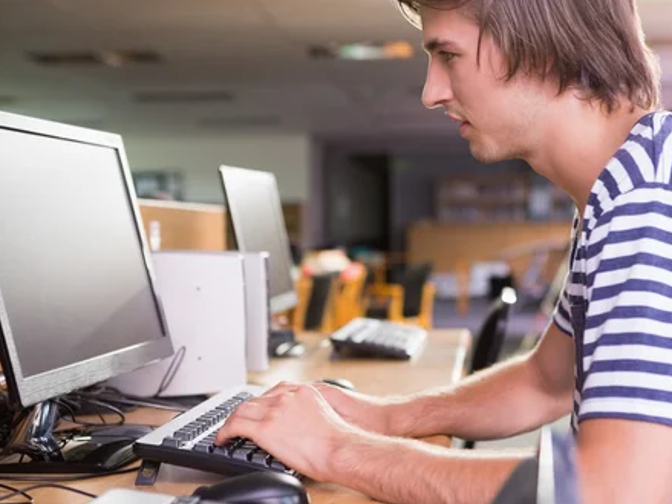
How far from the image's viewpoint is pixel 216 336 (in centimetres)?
157

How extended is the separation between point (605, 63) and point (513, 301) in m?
1.01

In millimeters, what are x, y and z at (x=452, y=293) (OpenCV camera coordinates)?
(1985, 705, 13808)

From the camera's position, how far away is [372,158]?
18.8 m

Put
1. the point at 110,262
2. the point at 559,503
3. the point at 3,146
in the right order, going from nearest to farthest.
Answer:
the point at 559,503
the point at 3,146
the point at 110,262

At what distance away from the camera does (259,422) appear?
38.6 inches

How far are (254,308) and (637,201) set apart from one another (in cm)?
115

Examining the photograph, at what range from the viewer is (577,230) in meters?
1.20

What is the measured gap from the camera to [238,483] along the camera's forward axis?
0.80 meters

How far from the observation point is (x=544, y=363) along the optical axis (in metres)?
1.35

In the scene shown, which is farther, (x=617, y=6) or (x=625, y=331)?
(x=617, y=6)

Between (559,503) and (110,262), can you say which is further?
(110,262)

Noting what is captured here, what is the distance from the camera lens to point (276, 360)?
2065 mm

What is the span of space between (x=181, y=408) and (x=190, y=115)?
377 inches

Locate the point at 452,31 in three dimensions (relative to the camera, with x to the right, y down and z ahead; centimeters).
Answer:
(16, -30, 110)

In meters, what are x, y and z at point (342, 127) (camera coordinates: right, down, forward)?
(0.09, -1.86, 12.21)

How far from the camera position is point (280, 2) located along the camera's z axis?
552 centimetres

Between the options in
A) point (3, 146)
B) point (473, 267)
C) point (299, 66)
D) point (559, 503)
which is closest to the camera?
point (559, 503)

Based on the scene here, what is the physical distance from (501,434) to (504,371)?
0.12 metres

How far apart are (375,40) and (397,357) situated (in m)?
4.99

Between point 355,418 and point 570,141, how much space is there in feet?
1.68

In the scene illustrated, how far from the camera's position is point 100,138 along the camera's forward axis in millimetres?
1310
